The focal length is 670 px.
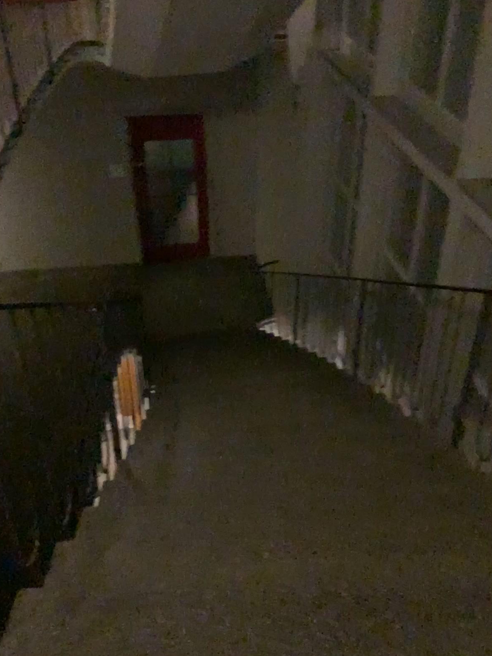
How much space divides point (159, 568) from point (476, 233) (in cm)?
260

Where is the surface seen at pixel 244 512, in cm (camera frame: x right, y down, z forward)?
(-1, 65, 235)

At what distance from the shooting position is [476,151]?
3.49 metres

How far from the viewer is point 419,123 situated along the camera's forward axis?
4475 mm

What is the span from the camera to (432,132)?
427 centimetres

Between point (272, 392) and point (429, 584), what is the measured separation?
287cm

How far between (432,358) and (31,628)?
10.5 ft

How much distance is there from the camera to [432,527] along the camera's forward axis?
7.25 feet

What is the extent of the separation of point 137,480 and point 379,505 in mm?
1006

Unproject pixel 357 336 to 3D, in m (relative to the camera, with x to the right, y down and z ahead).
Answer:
(0.82, 0.06, 4.91)

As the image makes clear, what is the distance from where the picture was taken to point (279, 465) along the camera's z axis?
2.93 meters

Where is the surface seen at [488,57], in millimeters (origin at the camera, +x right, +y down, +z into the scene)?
(1191, -1325, 3288)

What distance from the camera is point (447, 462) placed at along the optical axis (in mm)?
2973

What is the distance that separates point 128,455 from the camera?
3.19 m

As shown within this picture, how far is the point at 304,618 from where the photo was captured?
1644mm

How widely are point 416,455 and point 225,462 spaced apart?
2.92 feet

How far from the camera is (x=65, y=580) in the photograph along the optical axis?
1.86 meters
